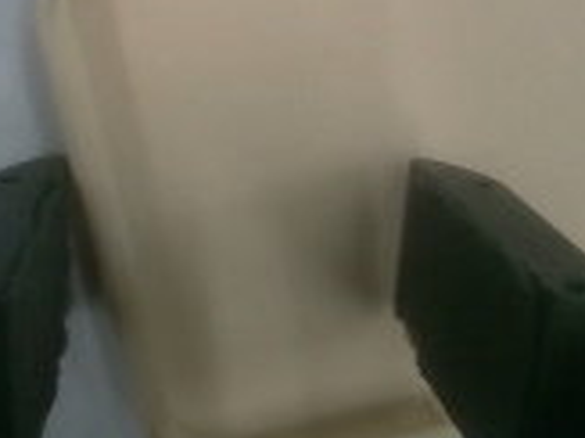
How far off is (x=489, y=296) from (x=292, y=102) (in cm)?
4.5

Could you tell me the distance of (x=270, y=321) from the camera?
0.413 feet

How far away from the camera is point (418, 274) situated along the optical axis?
0.320ft

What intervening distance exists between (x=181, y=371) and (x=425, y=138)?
52 millimetres

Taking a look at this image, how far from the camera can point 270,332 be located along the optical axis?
127 mm

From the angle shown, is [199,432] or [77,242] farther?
[199,432]

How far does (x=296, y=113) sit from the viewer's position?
0.115 meters

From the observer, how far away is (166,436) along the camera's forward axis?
12.6 centimetres

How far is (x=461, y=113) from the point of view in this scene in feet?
0.390

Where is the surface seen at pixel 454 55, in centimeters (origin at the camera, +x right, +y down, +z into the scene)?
(2.3, -2.4, 11.7)

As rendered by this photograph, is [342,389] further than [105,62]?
Yes

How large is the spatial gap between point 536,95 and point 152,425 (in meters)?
0.078

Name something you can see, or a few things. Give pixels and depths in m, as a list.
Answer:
- beige plastic phone case (554, 70): 0.121 m

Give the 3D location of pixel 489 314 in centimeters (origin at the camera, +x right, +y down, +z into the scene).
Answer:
(1.9, 0.9, 8.2)

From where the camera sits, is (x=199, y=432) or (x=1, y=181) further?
(x=199, y=432)

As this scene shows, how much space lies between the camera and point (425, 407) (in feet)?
0.412

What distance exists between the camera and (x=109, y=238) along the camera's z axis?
0.360 feet

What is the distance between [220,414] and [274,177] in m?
0.041
